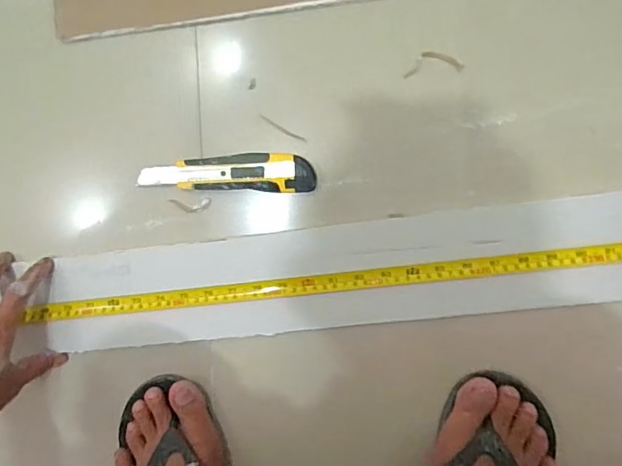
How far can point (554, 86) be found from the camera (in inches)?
19.62

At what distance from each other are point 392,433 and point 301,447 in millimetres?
92

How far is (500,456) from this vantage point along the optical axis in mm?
485

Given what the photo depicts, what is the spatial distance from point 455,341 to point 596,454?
0.160m

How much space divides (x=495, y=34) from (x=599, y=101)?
4.52 inches

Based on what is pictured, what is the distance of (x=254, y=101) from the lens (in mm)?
505

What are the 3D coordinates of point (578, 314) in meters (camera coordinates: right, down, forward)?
(0.248, 0.075, 0.519)

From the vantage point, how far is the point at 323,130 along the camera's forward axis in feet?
1.660

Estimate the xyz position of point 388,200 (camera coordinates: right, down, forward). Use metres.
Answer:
(0.074, -0.032, 0.511)

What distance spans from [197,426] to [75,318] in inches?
6.61

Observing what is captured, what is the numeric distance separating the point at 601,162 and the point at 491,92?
11.9 centimetres

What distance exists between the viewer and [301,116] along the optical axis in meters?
0.505

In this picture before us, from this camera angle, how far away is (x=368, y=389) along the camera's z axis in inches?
20.70

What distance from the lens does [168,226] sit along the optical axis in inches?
19.83

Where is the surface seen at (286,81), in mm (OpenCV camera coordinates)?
(-26, -151, 499)

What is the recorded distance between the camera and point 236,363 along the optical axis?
522mm

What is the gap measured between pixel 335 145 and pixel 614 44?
266 millimetres

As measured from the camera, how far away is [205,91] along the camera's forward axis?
0.504 m
